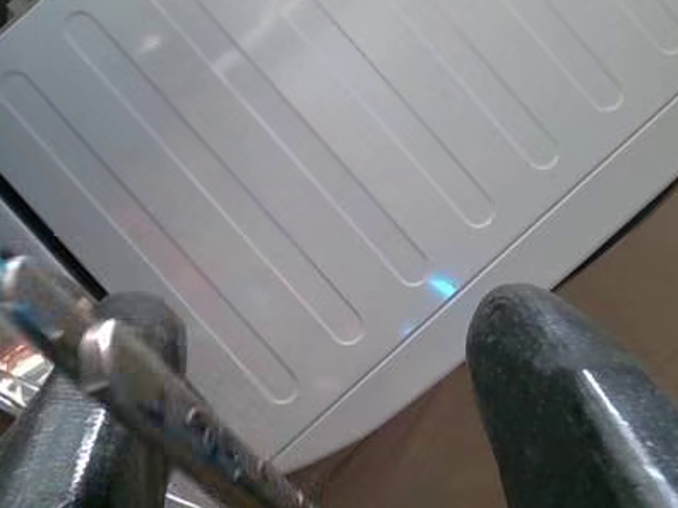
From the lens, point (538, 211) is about 634 millimeters away.
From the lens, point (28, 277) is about 54 millimeters away.
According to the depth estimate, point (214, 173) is 620 millimeters from the camera.
